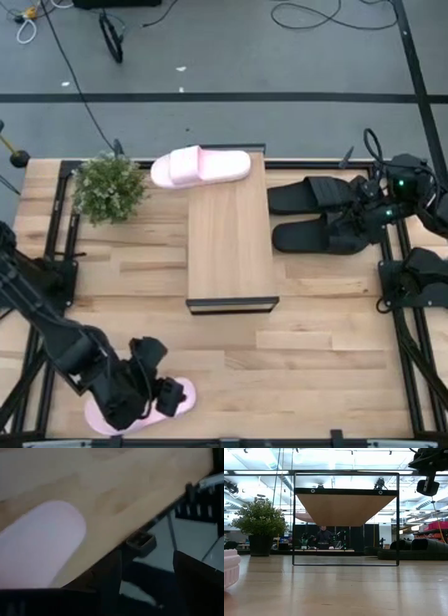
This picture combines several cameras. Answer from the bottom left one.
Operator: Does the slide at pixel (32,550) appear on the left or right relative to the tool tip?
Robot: left
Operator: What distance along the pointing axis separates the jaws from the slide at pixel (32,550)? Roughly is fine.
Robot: 10 centimeters
